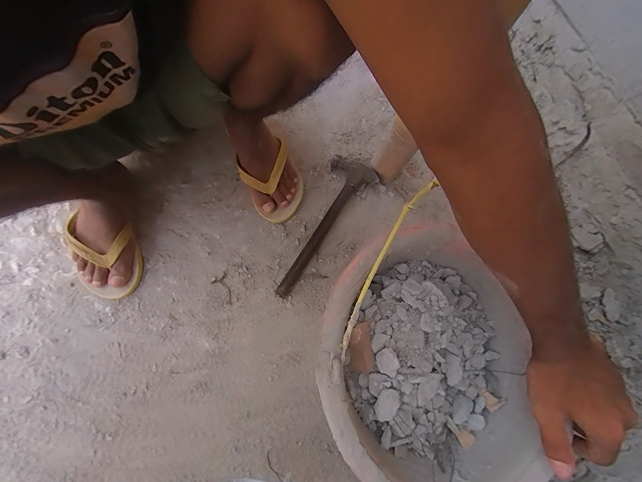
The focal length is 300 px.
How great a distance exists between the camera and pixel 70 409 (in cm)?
47.7

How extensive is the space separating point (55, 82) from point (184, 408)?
1.555 ft

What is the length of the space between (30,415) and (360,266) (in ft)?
1.913

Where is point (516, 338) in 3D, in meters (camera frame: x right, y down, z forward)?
(0.258, 0.129, 0.392)

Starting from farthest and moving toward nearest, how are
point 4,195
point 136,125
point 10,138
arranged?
point 136,125, point 4,195, point 10,138

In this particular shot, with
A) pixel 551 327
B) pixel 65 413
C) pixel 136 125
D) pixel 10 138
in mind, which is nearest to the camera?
pixel 10 138

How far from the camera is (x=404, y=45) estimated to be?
0.164 m

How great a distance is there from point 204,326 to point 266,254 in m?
0.162

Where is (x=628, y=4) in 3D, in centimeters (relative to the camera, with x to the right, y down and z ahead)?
(49.2, -37.8, 47.4)

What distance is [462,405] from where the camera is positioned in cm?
37.4

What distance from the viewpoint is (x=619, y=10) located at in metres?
0.487

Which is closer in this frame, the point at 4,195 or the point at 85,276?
the point at 4,195

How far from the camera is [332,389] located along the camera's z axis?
0.295m

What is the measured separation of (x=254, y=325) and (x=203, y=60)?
0.396 m

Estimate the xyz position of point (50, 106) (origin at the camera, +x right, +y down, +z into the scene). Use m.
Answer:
(-0.184, -0.092, 0.202)

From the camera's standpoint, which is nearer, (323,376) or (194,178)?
(323,376)

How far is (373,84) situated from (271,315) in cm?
51.4

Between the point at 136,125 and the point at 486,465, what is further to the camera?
the point at 136,125

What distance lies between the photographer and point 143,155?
0.574m

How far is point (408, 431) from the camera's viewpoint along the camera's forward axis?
0.328m

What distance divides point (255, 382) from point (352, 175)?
404mm

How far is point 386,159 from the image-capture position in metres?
0.517

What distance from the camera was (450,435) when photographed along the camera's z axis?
1.240ft
